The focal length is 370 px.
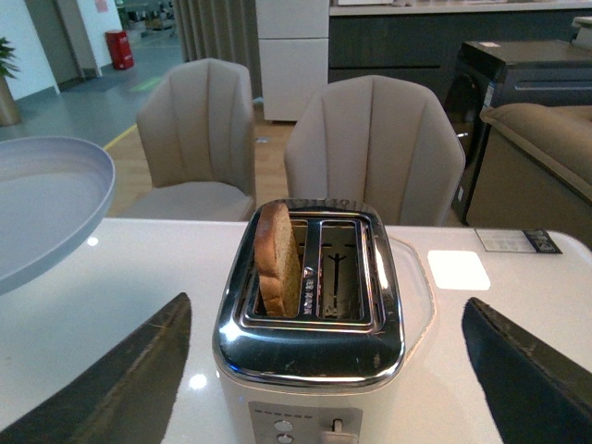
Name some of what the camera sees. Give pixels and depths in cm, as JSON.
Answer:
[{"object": "bread", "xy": [276, 260], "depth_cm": 32.5}, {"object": "toaster", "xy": [310, 371], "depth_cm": 26.1}]

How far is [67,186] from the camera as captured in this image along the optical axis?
14.33 inches

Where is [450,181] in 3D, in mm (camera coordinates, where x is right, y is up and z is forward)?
(424, 123, 1012)

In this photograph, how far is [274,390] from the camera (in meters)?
0.263

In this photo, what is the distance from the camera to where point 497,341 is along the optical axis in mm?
85

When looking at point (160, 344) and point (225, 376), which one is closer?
point (160, 344)

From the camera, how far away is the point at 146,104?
1358mm

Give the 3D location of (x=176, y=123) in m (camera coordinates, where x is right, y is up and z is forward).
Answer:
(-0.466, 0.400, 1.425)

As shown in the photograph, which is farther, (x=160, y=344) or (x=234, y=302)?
(x=234, y=302)

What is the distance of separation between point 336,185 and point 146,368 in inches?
42.09

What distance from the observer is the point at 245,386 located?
26.6 centimetres

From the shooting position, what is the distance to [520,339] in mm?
80

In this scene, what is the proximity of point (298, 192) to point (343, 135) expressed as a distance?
0.689 feet

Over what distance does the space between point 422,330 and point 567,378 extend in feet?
1.588

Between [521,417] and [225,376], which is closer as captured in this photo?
[521,417]

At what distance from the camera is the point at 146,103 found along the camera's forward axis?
136.2 centimetres

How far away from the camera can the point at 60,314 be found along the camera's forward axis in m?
0.564

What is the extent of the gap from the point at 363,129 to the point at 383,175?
15.5 centimetres
